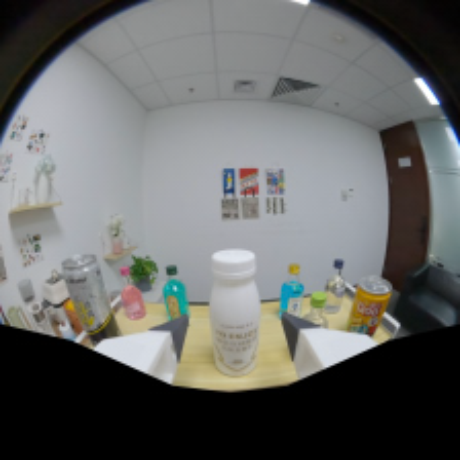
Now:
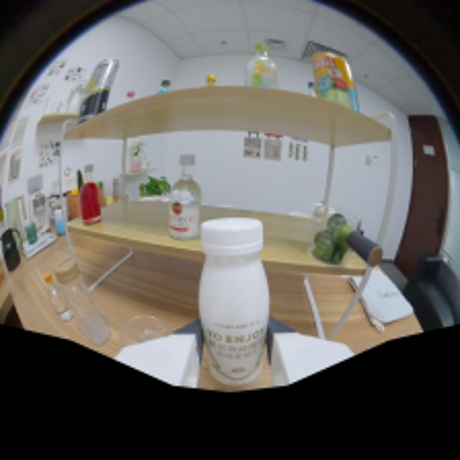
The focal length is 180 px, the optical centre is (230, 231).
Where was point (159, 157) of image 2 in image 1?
[137, 228]
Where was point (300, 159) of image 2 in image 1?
[278, 212]
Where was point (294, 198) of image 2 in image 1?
[277, 251]
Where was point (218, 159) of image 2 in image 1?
[197, 225]
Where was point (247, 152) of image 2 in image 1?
[225, 215]
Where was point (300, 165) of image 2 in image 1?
[279, 218]
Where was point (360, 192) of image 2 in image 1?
[339, 229]
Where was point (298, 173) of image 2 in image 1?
[278, 227]
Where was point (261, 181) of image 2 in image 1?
[243, 242]
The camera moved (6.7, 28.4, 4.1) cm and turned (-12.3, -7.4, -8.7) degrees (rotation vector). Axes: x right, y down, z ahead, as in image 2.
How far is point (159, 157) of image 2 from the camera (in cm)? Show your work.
Match in image 1: (137, 228)
Lens distortion: too large to triangulate
Depth ≈ 181.5 cm
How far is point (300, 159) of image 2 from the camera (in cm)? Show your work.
Match in image 1: (278, 212)
Lens distortion: too large to triangulate
Depth ≈ 174.9 cm
